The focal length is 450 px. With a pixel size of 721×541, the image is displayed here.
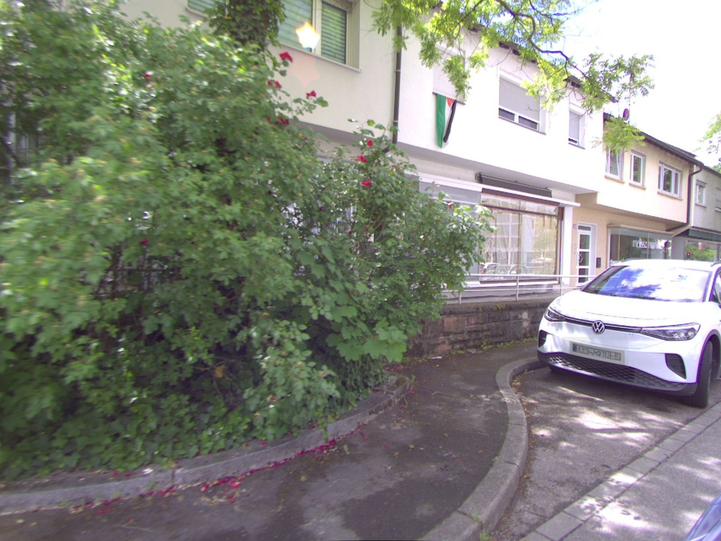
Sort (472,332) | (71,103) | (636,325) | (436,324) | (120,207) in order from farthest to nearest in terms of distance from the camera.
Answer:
1. (472,332)
2. (436,324)
3. (636,325)
4. (71,103)
5. (120,207)

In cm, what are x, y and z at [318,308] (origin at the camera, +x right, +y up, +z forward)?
(-28, -24, 300)

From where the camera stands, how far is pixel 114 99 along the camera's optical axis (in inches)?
94.7

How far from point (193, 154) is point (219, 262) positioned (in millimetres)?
566

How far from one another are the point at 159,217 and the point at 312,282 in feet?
4.64

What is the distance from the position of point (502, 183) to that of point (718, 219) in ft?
64.7

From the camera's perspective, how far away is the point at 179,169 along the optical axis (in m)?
2.32

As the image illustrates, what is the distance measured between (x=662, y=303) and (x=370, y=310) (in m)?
3.83

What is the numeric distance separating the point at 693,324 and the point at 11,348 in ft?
21.3

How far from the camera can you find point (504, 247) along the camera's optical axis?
12.9m

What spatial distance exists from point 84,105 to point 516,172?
39.5 ft

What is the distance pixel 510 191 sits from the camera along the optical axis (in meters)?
12.9

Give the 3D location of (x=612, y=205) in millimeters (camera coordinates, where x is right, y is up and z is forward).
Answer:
(9598, 2361, 16560)

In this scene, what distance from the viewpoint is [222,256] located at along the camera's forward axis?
222cm

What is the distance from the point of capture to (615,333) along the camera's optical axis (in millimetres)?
4937

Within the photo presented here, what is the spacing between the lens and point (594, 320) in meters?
5.06

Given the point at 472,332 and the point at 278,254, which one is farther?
the point at 472,332

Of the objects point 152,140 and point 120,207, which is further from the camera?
point 152,140

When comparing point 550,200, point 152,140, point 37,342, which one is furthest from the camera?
point 550,200

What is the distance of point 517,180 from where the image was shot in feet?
43.9

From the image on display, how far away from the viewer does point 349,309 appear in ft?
11.1

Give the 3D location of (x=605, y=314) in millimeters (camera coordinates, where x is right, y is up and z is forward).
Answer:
(2865, -499, 5109)

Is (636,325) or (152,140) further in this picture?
(636,325)
